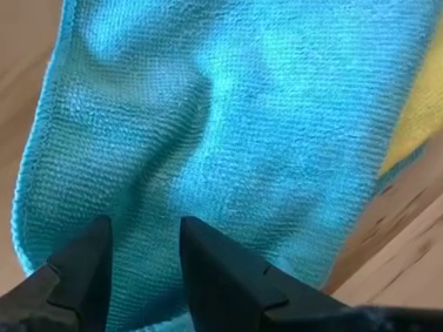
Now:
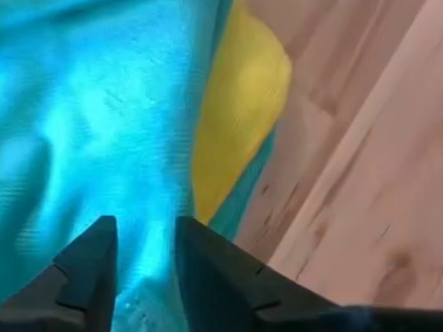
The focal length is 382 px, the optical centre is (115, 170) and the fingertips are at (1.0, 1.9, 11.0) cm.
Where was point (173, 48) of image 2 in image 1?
[404, 2]
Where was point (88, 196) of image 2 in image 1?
[253, 155]
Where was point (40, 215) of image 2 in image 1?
[188, 161]
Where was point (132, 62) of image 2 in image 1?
[344, 7]
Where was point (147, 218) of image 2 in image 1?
[322, 199]
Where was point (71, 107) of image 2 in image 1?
[248, 41]
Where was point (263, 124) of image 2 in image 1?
[435, 123]
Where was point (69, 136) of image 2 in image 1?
[239, 77]
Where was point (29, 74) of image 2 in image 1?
out of view
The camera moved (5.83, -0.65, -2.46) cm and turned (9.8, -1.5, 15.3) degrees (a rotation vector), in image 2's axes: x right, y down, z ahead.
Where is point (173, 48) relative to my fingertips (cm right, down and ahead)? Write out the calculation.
In image 1: (404, 2)
Lens distortion: small
Corrected for the turn = (404, 2) rotated by (-9.8, 1.5, -15.3) degrees = (354, 6)
Disparity in x = 354 - 173 = 181 px
Pixels from centre = 354 - 115 = 239 px
Depth = (focal length * move right - pixels from centre * move ahead) / disparity = (382 * 5.83 - 239 * (-2.46)) / 181 = (2227.06 - (-587.94)) / 181 = 2815 / 181 = 15.6 cm
Right of the camera = (x - centre x) * depth / focal length = (173 - 115) * 15.6 / 382 = 2.4 cm
Down from the camera = (y - centre y) * depth / focal length = (48 - 170) * 15.6 / 382 = -5.0 cm
Offset = (right, down, depth) - fingertips = (2.4, -5.0, 15.6) - (1.0, 1.9, 11.0) = (1.4, -6.9, 4.6) cm
Would closing now pinch that exact spot? no
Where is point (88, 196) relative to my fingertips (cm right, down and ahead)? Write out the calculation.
In image 1: (253, 155)
Lens distortion: small
Corrected for the turn = (253, 155) rotated by (-9.8, 1.5, -15.3) degrees = (264, 182)
Disparity in x = 264 - 88 = 176 px
Pixels from centre = 264 - 115 = 149 px
Depth = (focal length * move right - pixels from centre * move ahead) / disparity = (382 * 5.83 - 149 * (-2.46)) / 176 = (2227.06 - (-366.54)) / 176 = 2593.6 / 176 = 14.7 cm
Right of the camera = (x - centre x) * depth / focal length = (88 - 115) * 14.7 / 382 = -1.0 cm
Down from the camera = (y - centre y) * depth / focal length = (196 - 170) * 14.7 / 382 = 1.0 cm
Offset = (right, down, depth) - fingertips = (-1.0, 1.0, 14.7) - (1.0, 1.9, 11.0) = (-2.0, -0.9, 3.7) cm
Would closing now pinch that exact spot? no
